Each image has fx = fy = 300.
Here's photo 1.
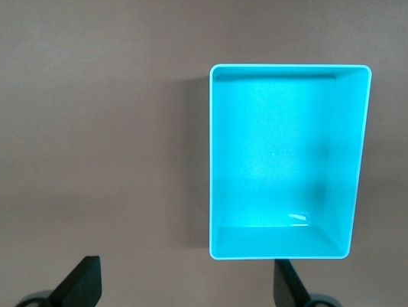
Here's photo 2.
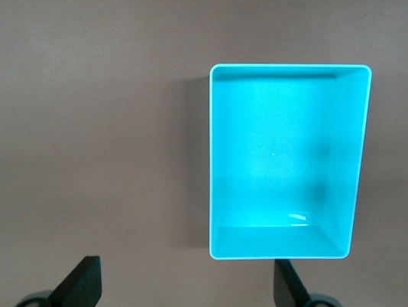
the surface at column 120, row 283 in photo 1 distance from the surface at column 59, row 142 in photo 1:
29.1 cm
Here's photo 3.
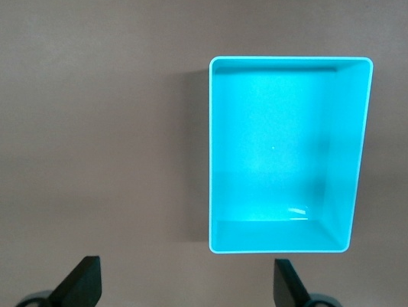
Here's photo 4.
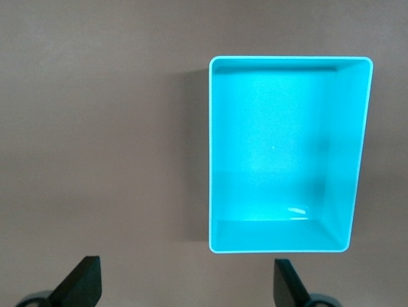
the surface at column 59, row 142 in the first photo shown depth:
51.3 cm
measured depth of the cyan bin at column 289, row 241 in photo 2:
49.4 cm
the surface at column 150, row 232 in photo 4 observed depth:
54.6 cm
